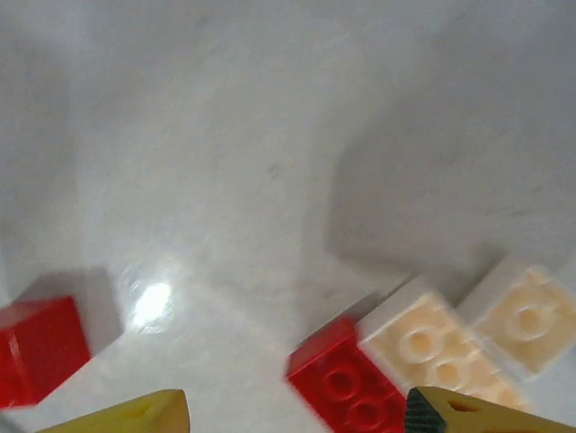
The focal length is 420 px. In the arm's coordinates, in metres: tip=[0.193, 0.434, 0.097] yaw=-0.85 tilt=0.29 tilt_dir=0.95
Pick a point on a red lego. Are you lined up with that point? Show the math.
Red lego: pixel (331, 374)
Spot straight below the gripper: (309, 304)
Error right in the picture ≈ 0.009 m
Error up in the picture ≈ -0.021 m
Picture right, in the arm's axes = (cos(yaw), sin(yaw)) = (cos(-0.85), sin(-0.85)) = (0.660, -0.751)
Picture up, in the arm's axes = (-sin(yaw), cos(yaw)) = (0.751, 0.660)
Move = error right * picture right + error up * picture up = 0.009 * (0.660, -0.751) + (-0.021) * (0.751, 0.660) = (-0.010, -0.021) m
Goal = tip + move = (0.193, 0.434) + (-0.010, -0.021) = (0.183, 0.413) m
Distance to move = sqrt((-0.010)^2 + (-0.021)^2) = 0.023 m
Lined up (within 0.02 m)? 0.023 >= 0.02, so no
